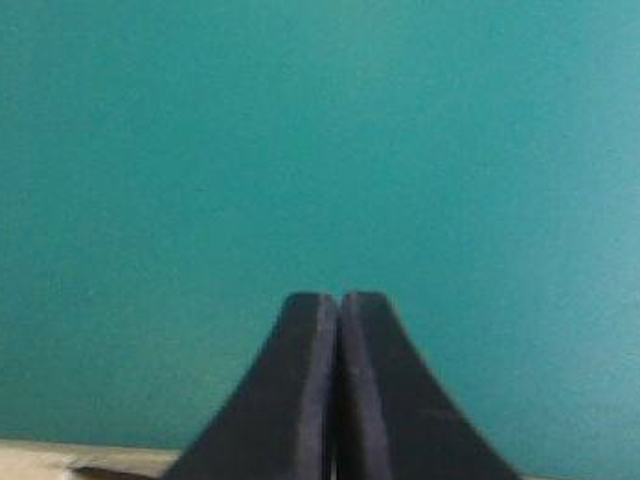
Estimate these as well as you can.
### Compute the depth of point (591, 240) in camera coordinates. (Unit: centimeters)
Approx. 33.3 centimeters

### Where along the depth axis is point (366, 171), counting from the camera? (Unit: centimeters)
Approx. 38.1 centimeters

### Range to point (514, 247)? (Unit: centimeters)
Approx. 34.6 centimeters

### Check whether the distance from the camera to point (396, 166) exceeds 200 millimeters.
Yes

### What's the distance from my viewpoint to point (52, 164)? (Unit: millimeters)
Approx. 464 millimeters

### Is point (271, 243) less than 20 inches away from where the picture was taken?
Yes

